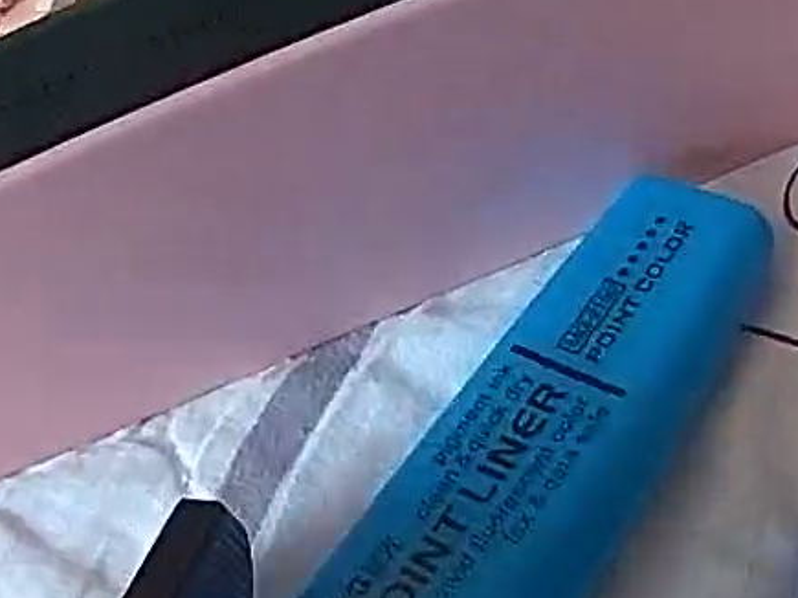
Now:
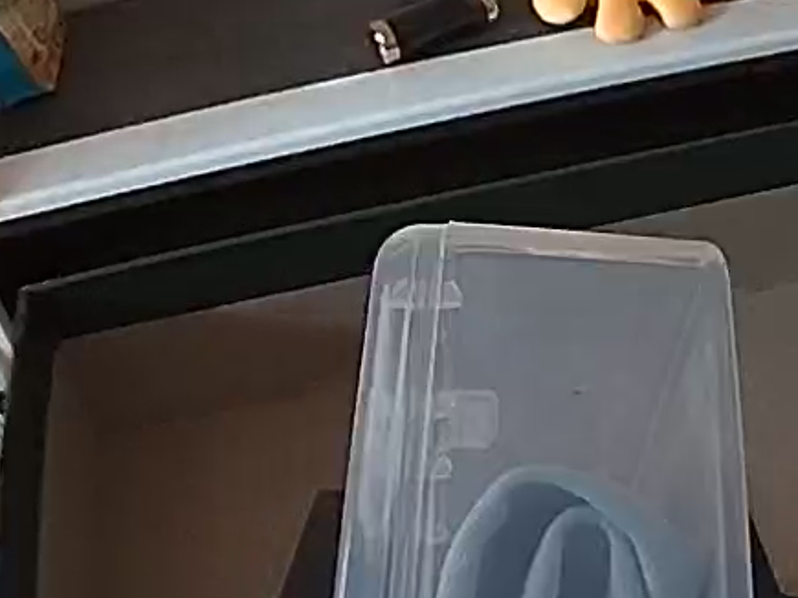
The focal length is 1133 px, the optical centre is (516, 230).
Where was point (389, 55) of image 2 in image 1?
out of view
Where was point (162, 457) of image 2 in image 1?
out of view
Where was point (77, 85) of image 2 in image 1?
out of view
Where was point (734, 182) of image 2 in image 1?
out of view
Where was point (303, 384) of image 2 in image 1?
out of view
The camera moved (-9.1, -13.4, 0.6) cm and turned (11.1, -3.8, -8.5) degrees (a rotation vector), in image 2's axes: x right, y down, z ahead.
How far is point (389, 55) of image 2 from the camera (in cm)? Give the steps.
Same point in image 1: out of view, so can't triangulate
Depth by eye ≈ 100.9 cm
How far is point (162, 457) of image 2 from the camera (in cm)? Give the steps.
Same point in image 1: out of view, so can't triangulate
Depth by eye ≈ 27.8 cm
